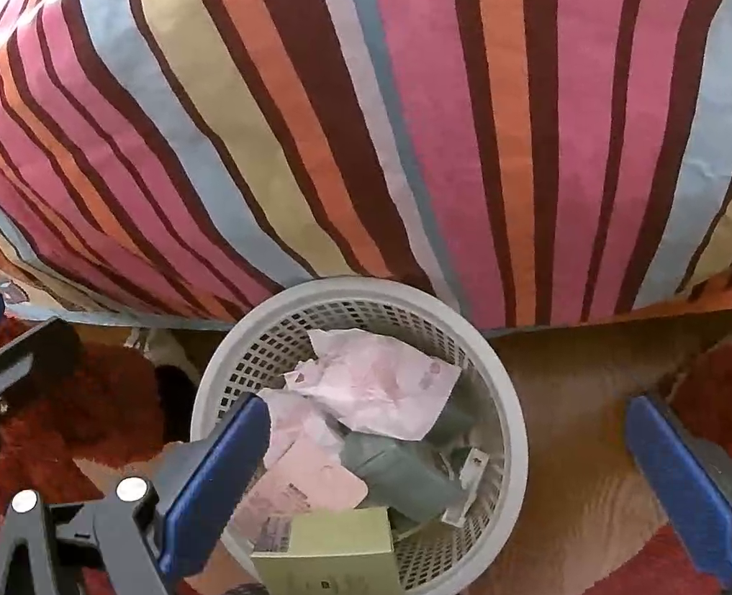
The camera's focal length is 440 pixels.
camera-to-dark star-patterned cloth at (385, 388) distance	Dark star-patterned cloth not visible
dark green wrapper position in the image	(400, 467)
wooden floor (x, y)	(587, 434)
